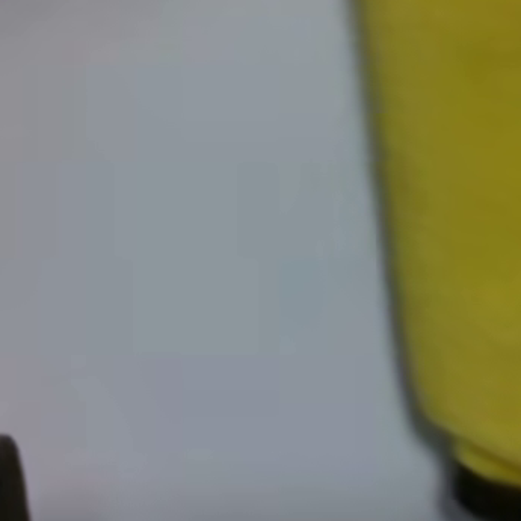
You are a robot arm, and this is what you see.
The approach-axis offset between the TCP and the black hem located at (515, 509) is 7 centimetres.
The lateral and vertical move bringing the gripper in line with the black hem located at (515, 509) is 3 centimetres right and 7 centimetres down.
